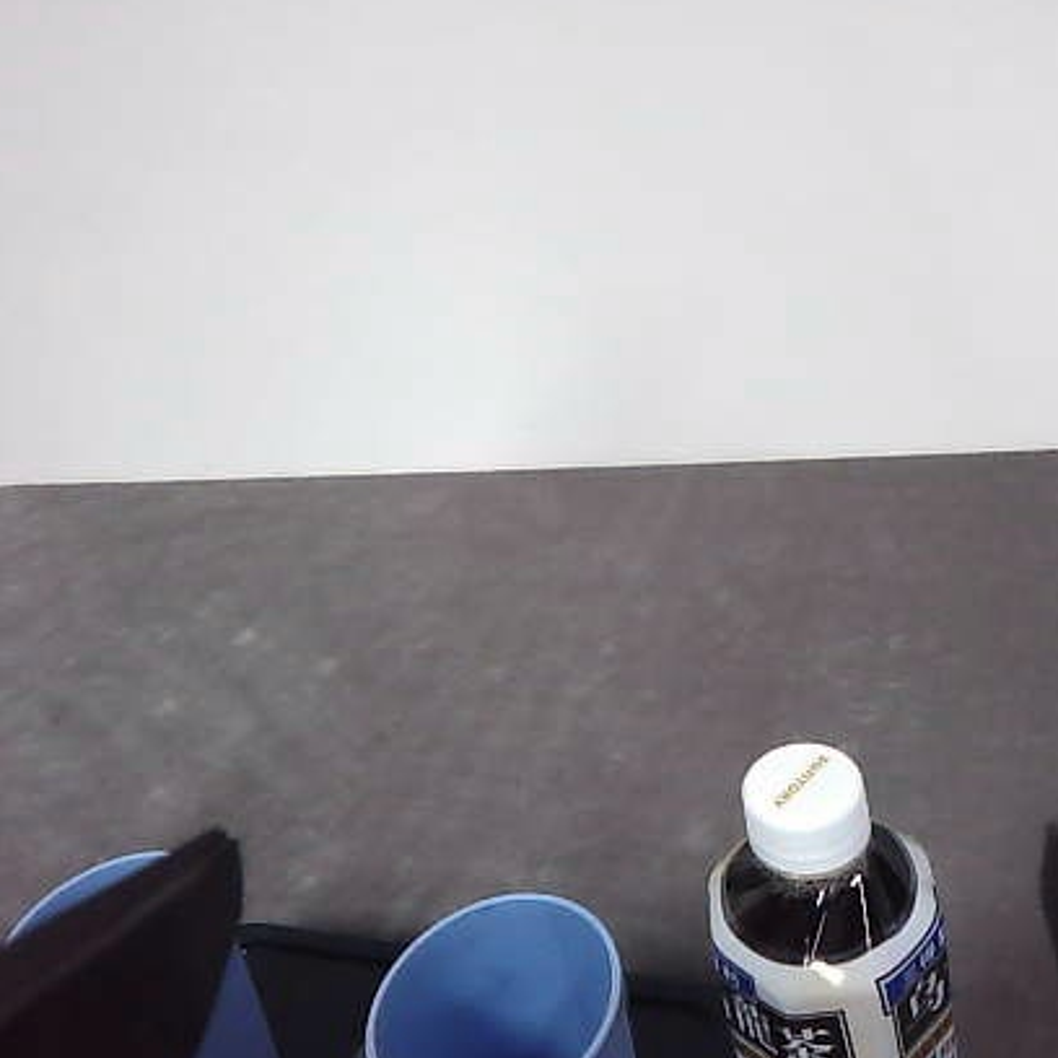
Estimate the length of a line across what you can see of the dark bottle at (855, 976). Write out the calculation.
True size ≈ 5.9 cm
Endpoints: (723, 989), (951, 968)
Size in pixels = sqrt((951 - 723)^2 + (989 - 968)^2) = 229 px
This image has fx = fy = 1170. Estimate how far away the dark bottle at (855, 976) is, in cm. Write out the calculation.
Distance = focal length * true size / size in pixels = 1170 * 5.9 / 229 = 30.1 cm
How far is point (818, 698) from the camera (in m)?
0.608
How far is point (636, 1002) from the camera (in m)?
0.482
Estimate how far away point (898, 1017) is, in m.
0.295
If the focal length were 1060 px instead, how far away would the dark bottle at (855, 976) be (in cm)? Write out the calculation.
Distance = focal length * true size / size in pixels = 1060 * 5.9 / 229 = 27.3 cm
